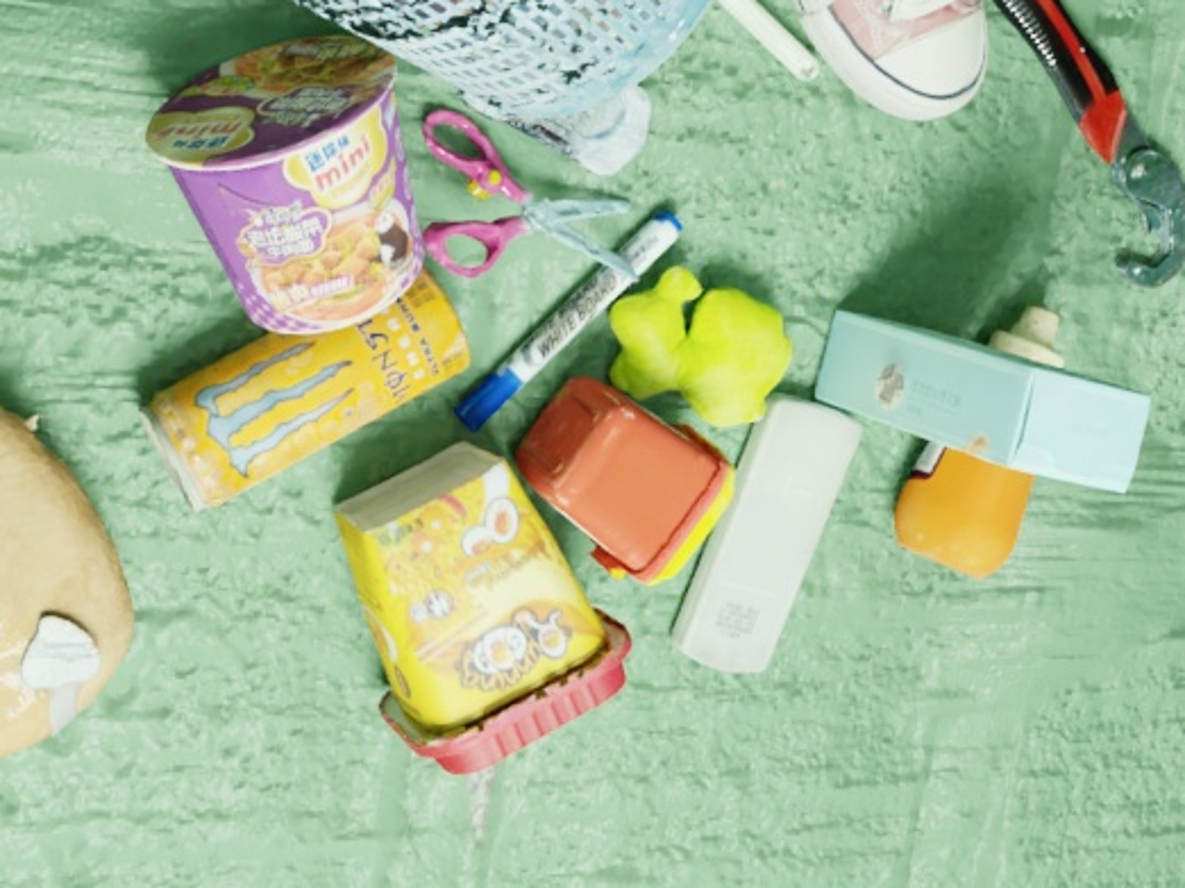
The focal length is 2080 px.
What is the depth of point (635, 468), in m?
0.975
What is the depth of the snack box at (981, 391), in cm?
103.5
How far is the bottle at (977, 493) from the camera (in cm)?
112.1
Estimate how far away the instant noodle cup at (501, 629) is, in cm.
99.2
